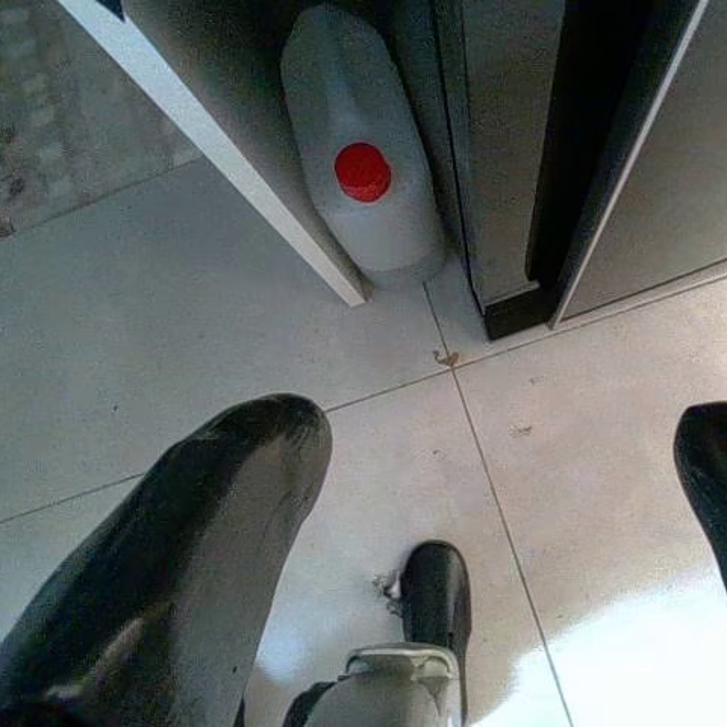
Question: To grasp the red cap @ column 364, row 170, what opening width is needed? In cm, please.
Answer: About 4.3 cm.

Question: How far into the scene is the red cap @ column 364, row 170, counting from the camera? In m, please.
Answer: About 0.492 m.

